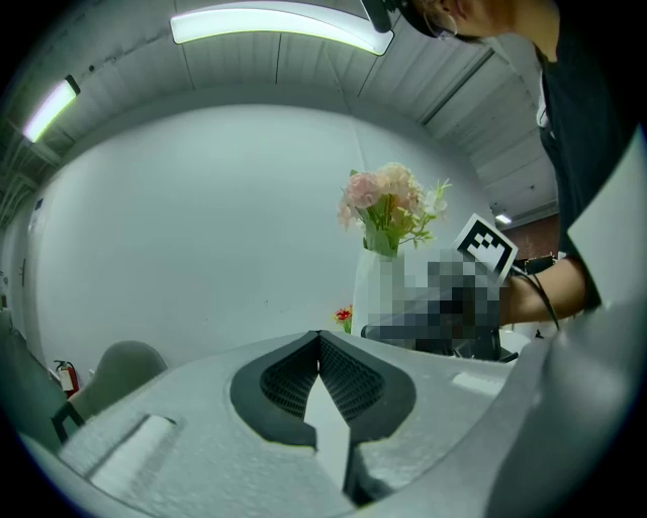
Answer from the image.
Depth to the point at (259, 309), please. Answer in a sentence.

The distance between the camera and the point at (259, 309) comes out to 543 millimetres.

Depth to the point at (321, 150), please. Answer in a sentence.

The distance between the camera and the point at (321, 150) comes out to 745 millimetres.

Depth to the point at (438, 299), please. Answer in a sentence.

The distance between the camera and the point at (438, 299) comes out to 120 millimetres.

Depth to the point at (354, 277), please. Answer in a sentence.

The distance between the camera and the point at (354, 277) comes out to 657 millimetres.

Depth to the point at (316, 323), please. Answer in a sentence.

The distance between the camera and the point at (316, 323) comes out to 584 millimetres.

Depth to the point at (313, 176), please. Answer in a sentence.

The distance between the camera and the point at (313, 176) comes out to 700 millimetres.

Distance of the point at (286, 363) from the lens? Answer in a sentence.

From where the picture was taken, the point at (286, 363) is about 70 millimetres away.

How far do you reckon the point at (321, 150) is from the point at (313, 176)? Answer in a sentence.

The distance of the point at (321, 150) from the point at (313, 176) is about 205 millimetres.

